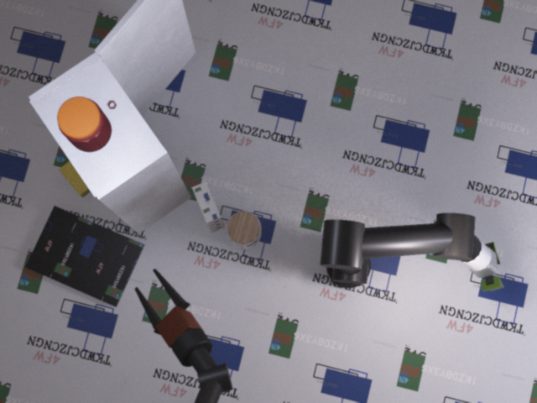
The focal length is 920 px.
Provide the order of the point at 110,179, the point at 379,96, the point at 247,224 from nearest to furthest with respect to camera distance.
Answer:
the point at 110,179
the point at 247,224
the point at 379,96

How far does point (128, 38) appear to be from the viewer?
75.14 inches

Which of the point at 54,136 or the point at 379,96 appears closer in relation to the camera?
the point at 54,136

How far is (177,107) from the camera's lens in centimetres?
237.5

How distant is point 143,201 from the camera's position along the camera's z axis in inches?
80.23

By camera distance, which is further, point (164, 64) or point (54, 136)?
point (164, 64)

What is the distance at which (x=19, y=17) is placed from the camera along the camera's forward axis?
2415 mm

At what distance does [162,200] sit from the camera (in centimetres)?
214.9

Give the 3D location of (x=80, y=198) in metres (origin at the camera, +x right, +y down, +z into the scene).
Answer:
(-0.479, -0.007, 2.338)

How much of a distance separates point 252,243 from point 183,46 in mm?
515

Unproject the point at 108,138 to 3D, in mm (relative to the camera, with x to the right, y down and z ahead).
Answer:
(-311, -122, 1787)

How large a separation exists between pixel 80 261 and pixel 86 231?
77mm

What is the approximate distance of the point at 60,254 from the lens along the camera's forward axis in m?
2.300

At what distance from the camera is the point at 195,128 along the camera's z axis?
2.366m

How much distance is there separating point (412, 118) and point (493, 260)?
0.478m

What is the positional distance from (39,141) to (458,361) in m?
1.197

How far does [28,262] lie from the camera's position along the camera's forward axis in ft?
7.538

